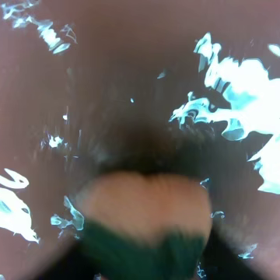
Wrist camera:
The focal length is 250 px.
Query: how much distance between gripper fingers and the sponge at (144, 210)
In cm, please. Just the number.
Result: 2.8
